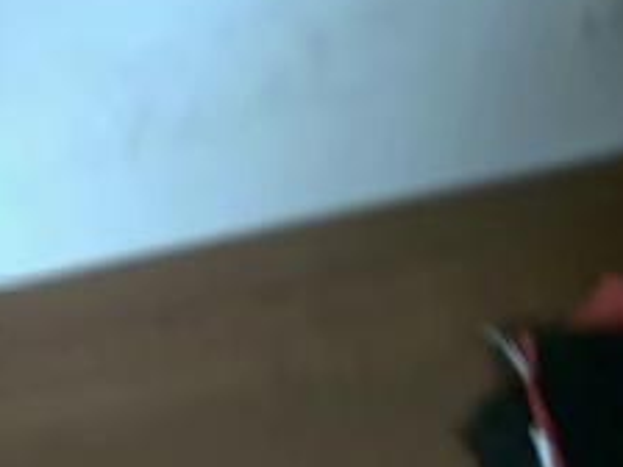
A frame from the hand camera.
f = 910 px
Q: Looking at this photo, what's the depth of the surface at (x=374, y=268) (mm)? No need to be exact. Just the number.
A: 754
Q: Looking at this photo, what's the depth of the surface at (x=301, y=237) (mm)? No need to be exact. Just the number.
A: 777
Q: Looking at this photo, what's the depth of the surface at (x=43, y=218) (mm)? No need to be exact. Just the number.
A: 716
